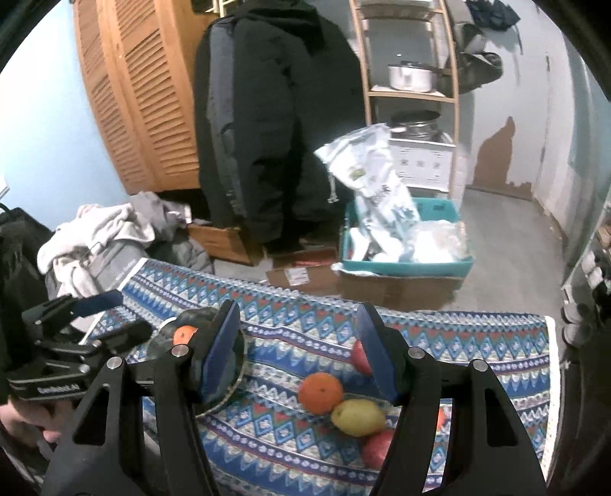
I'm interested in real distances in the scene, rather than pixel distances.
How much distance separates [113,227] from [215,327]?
0.76 meters

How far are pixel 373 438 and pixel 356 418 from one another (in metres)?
0.05

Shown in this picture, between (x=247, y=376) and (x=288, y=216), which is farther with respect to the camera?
(x=288, y=216)

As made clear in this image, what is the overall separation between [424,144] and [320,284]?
1.950 ft

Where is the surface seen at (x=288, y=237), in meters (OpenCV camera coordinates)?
(-0.032, -0.042, 1.020)

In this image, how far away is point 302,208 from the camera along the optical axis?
0.73 metres

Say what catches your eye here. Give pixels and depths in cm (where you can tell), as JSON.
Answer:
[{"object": "yellow pear", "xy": [357, 418], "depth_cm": 24.6}, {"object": "fruit", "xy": [183, 334], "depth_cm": 40.9}, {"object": "plate", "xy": [232, 376]}]

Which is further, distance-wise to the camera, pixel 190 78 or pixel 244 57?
pixel 190 78

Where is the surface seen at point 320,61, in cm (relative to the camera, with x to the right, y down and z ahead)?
(7.6, -56.4, 54.9)

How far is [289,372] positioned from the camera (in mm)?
357

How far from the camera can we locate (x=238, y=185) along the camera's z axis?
64.3 cm

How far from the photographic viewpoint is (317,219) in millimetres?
733

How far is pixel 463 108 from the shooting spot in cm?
67.1

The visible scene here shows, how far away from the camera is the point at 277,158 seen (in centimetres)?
56.6

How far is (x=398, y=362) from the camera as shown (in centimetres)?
6.6

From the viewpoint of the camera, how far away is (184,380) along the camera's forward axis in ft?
0.20

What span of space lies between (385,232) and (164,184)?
3.044 feet

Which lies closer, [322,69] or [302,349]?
[302,349]
